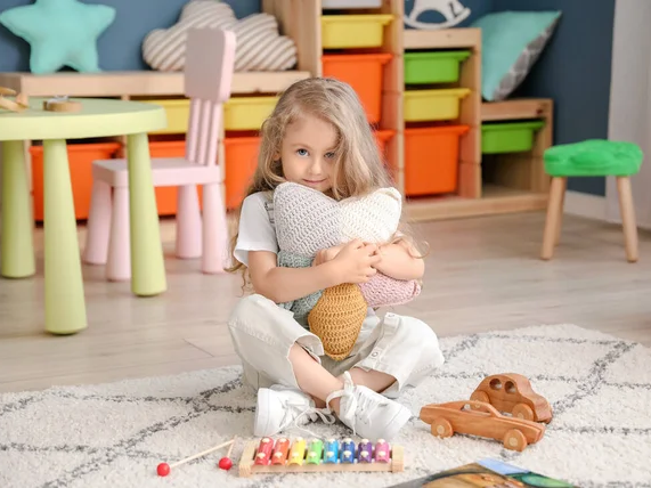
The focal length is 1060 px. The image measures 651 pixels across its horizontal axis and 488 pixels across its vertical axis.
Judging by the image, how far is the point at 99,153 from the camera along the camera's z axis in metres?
3.42

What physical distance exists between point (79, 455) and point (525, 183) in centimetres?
295

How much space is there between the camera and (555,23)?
13.2ft

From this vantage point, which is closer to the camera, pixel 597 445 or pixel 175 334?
pixel 597 445

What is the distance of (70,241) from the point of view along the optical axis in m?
2.32

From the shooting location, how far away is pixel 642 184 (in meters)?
3.62

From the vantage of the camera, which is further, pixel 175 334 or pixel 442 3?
pixel 442 3

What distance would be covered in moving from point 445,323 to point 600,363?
0.46 m

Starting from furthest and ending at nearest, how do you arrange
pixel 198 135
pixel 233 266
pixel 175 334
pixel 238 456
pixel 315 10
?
pixel 315 10
pixel 198 135
pixel 175 334
pixel 233 266
pixel 238 456

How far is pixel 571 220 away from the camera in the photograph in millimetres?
3837

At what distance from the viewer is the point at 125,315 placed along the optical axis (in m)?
2.54

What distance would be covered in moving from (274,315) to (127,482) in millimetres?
362

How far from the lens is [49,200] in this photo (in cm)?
230

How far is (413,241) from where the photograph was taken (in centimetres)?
179

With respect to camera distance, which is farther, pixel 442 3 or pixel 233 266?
pixel 442 3

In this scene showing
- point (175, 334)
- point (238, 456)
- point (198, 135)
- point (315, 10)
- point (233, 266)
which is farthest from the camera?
point (315, 10)

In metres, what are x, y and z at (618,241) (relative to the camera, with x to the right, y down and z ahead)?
(0.96, -0.01, 3.44)

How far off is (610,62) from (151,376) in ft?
7.97

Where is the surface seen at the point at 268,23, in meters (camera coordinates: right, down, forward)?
(-0.20, -0.79, 3.76)

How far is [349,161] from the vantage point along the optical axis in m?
1.73

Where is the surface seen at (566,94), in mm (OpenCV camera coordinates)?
(921, -574, 4039)

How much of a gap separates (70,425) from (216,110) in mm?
1441

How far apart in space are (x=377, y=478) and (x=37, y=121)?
1.15m
